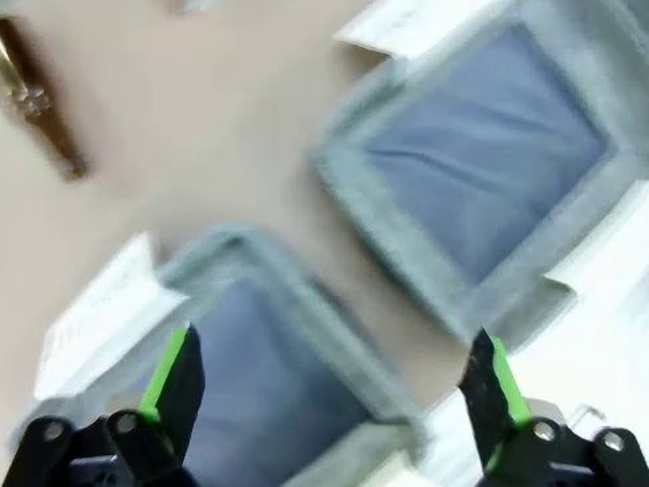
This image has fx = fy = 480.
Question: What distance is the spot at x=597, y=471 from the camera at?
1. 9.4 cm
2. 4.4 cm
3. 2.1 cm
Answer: 1. 9.4 cm

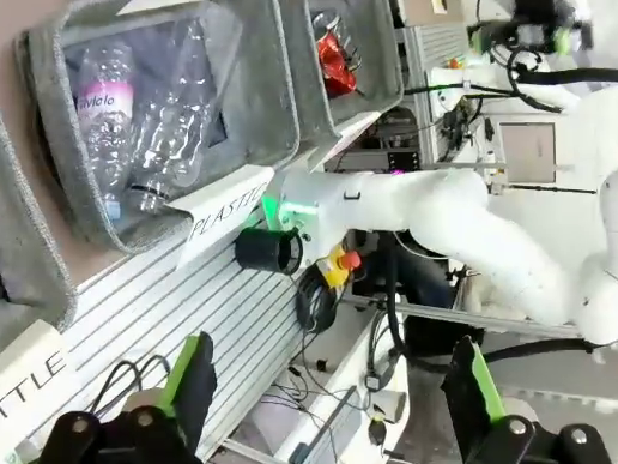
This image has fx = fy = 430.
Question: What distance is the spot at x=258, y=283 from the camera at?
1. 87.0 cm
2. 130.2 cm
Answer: 1. 87.0 cm

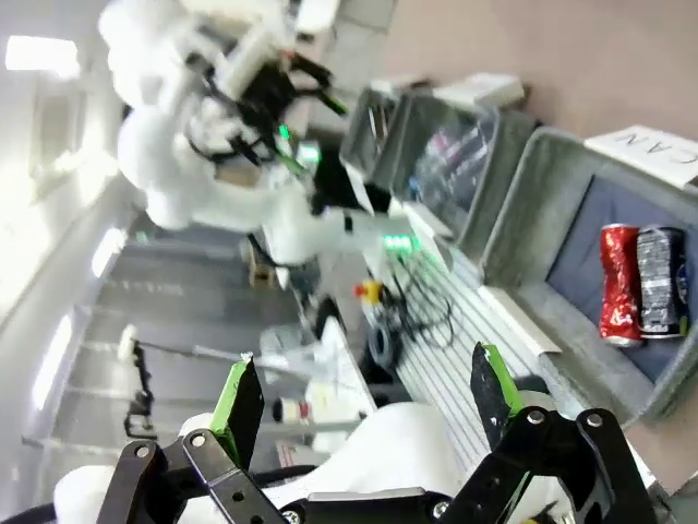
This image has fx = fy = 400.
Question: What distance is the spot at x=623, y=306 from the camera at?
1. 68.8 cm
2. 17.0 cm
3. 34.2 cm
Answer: 3. 34.2 cm

